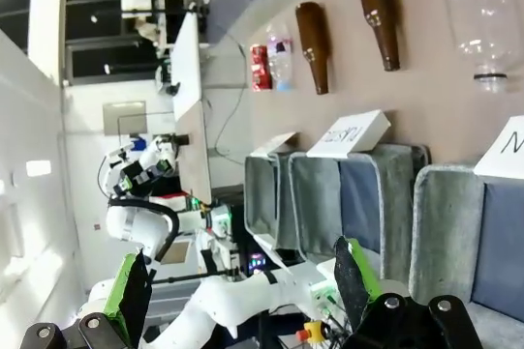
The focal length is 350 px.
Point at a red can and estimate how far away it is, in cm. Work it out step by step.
Pixel: (260, 68)
Opposite edges: (259, 45), (262, 90)
Apparent size = √((262 - 259)² + (90 - 45)²) = 45 px
Real size ≈ 12.8 cm
Distance from the camera = focal length · real size / apparent size = 350 · 12.8 / 45 = 99.6 cm
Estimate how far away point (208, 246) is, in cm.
236.9
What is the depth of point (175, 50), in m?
2.671
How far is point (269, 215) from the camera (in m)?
1.001
